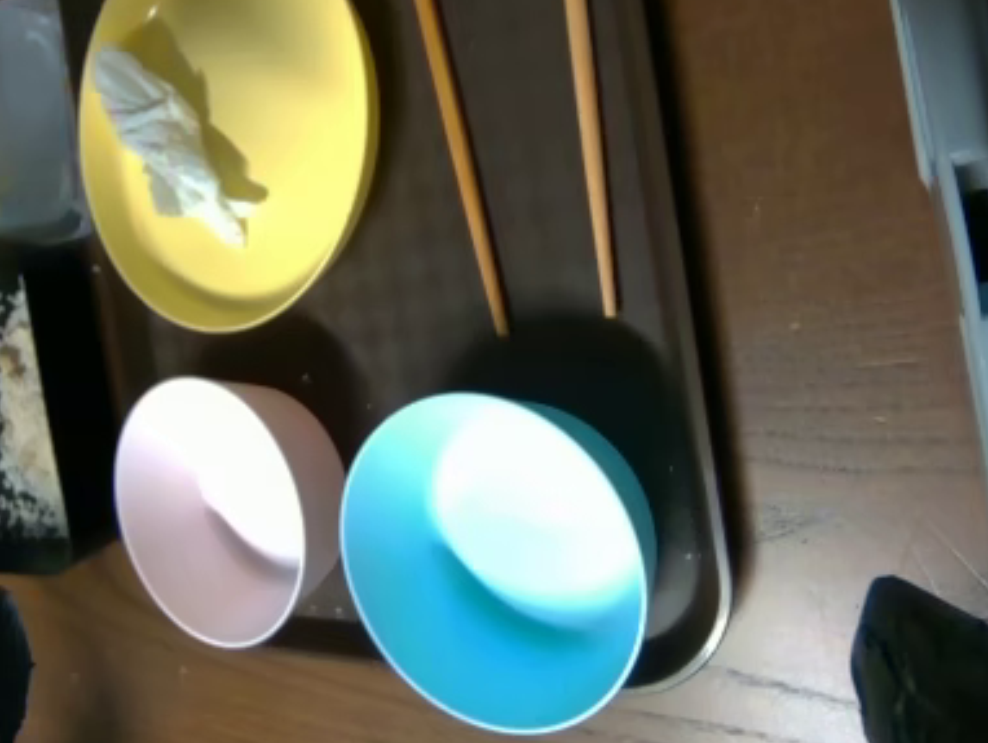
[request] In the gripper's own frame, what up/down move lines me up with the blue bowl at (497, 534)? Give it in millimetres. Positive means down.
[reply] 134
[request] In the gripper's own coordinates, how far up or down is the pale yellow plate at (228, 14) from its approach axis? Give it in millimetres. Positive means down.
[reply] -51
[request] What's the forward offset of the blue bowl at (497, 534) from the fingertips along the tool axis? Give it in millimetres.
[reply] 200
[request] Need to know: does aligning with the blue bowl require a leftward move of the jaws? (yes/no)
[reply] no
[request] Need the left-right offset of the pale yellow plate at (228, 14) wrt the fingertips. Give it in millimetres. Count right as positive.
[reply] -91
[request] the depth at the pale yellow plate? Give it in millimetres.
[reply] 378
